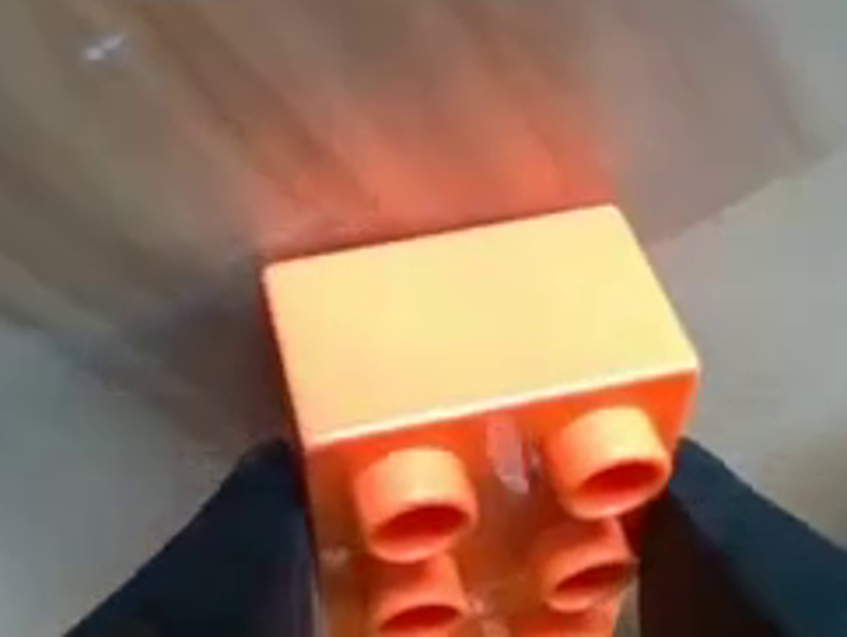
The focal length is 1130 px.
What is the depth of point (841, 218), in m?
0.117
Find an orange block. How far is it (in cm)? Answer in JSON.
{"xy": [484, 348], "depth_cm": 9.0}
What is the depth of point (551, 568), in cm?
9.9
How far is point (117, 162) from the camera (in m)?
0.093
